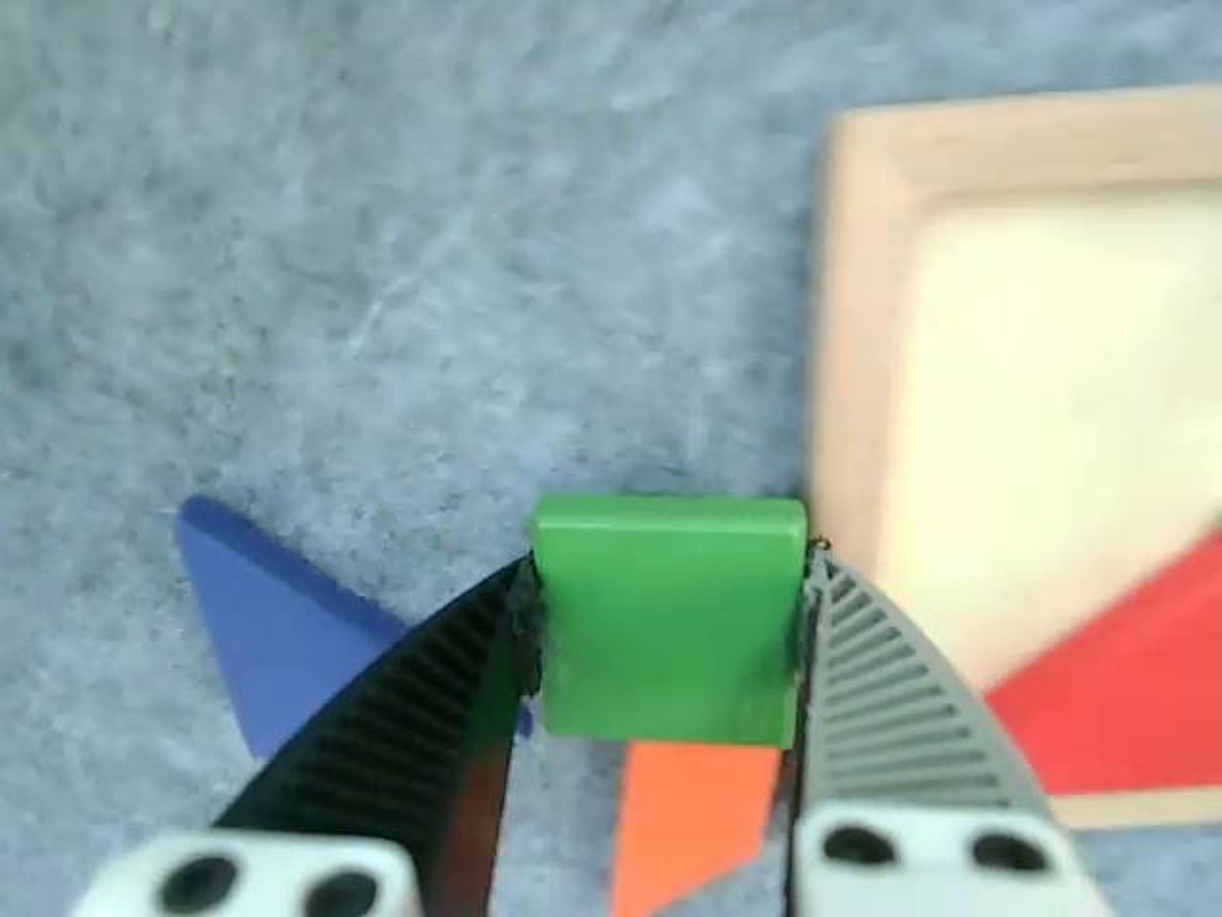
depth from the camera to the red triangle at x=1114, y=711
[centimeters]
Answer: 13.8 cm
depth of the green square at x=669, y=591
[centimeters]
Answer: 11.9 cm
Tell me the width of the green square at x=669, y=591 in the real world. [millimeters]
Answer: 34 mm
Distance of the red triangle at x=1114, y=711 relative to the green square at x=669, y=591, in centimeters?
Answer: 7.8 cm
